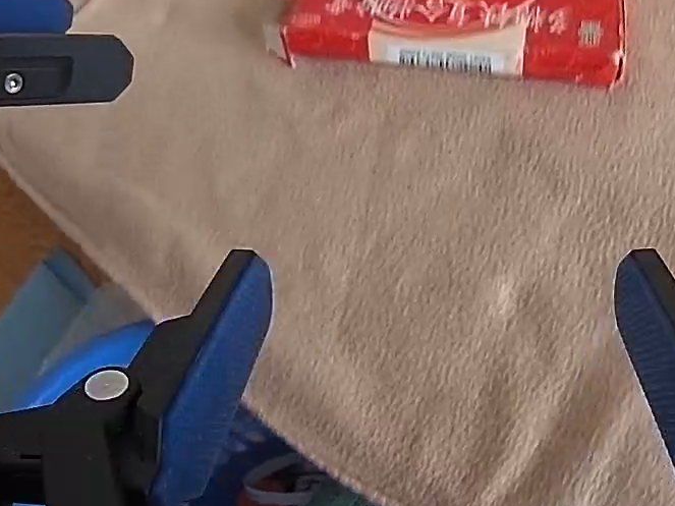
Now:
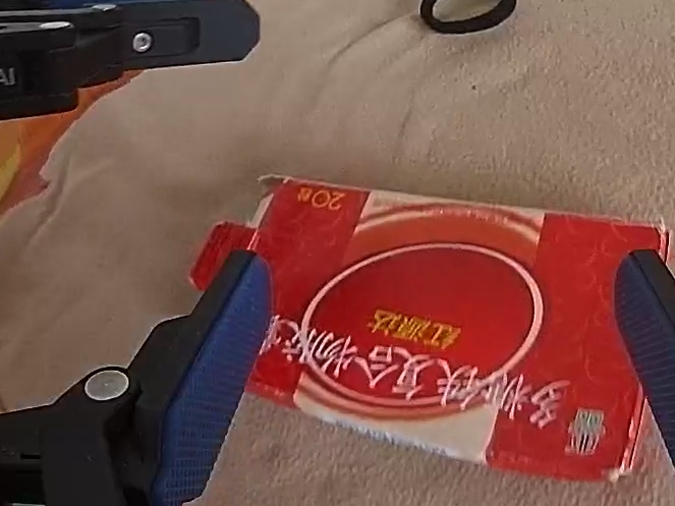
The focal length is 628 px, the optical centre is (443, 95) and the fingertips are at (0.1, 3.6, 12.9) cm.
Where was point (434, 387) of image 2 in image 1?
[478, 16]
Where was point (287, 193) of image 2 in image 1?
out of view
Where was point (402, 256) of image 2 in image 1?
out of view
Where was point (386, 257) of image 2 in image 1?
out of view
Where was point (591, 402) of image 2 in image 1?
[589, 16]
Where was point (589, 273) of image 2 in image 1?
out of view
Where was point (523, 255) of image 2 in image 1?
out of view
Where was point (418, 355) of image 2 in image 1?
[462, 0]
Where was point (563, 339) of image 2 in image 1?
out of view
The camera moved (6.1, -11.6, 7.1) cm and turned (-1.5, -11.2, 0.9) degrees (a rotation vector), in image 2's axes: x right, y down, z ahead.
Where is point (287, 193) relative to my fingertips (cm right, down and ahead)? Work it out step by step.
Same point in image 1: out of view, so can't triangulate
Depth ≈ 21.2 cm
Right of the camera ≈ -5.4 cm
Down from the camera ≈ 3.4 cm
Offset = (right, down, depth) - fingertips = (-5.4, 3.4, 21.2) - (0.1, 3.6, 12.9) = (-5.5, -0.2, 8.3) cm
Between the fingers? no
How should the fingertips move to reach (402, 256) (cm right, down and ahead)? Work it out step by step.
Same point in image 1: out of view, so can't triangulate
Depth ≈ 18.5 cm
Right of the camera ≈ -1.2 cm
Down from the camera ≈ 4.9 cm
Offset = (right, down, depth) - fingertips = (-1.2, 4.9, 18.5) - (0.1, 3.6, 12.9) = (-1.3, 1.3, 5.6) cm
Between the fingers? no
